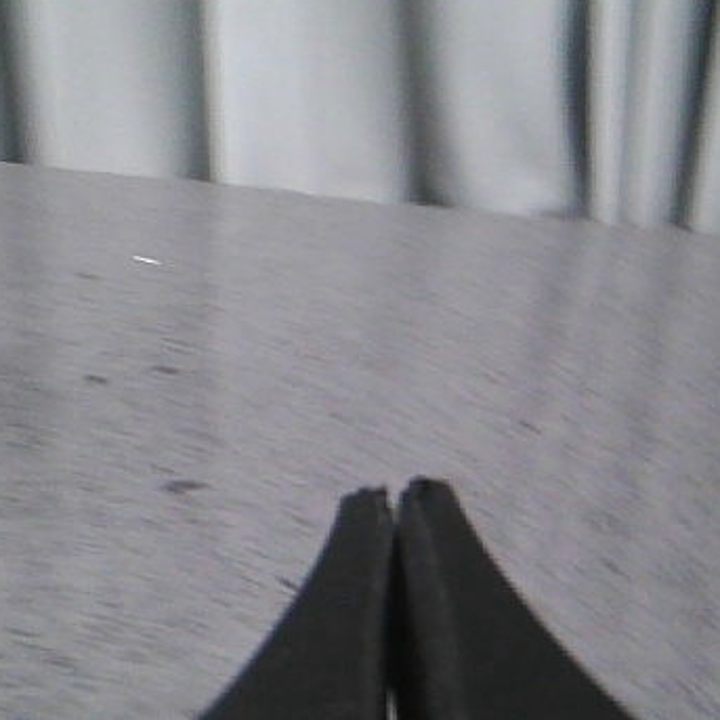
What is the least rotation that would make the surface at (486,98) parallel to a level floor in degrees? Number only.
87
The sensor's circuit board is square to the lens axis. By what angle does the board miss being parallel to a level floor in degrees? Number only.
64
